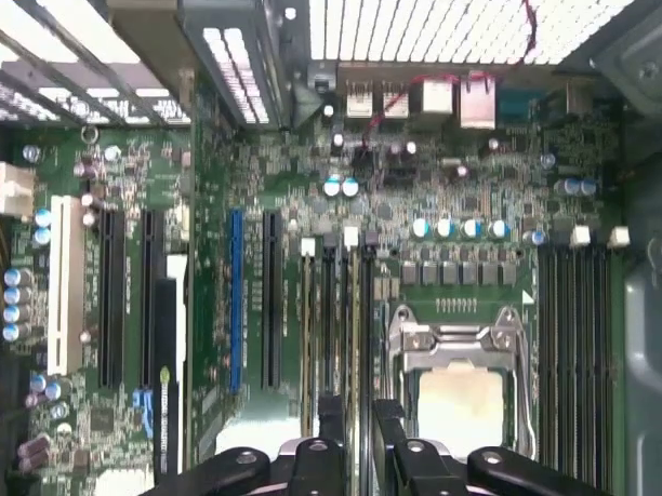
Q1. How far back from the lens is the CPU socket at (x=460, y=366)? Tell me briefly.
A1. Looks like 8.5 inches.

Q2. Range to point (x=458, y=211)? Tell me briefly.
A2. I'd say 8.9 inches.

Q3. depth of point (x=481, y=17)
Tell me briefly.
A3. Estimated at 6.2 inches.

